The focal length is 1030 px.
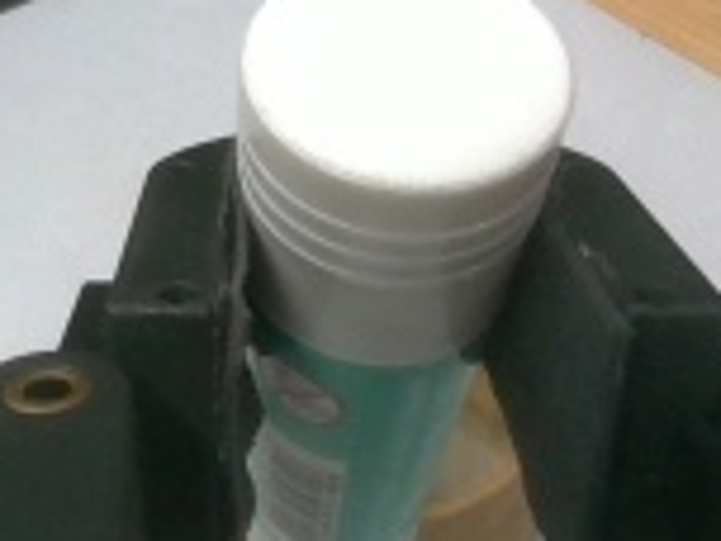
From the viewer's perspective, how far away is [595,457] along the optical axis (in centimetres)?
8.1

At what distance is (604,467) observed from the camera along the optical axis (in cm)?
8.1

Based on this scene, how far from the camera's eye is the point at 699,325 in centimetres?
7.6

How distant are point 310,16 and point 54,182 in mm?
314

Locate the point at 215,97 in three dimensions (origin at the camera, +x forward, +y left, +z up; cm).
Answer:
(41.0, 5.9, 7.0)

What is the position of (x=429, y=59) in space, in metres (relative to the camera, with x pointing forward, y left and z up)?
(0.083, -0.005, 0.017)

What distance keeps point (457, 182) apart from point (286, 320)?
0.077 ft

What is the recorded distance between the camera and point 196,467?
0.257 feet

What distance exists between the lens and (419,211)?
7.8 centimetres

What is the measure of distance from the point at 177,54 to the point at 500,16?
36.2 centimetres

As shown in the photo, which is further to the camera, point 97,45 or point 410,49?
point 97,45

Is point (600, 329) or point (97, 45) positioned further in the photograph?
point (97, 45)

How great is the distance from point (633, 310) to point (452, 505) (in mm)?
137

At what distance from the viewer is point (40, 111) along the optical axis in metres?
0.408

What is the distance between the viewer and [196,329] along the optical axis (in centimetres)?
7.4

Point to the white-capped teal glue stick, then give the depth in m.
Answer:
(396,230), 0.080 m

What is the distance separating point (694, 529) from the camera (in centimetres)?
8.2
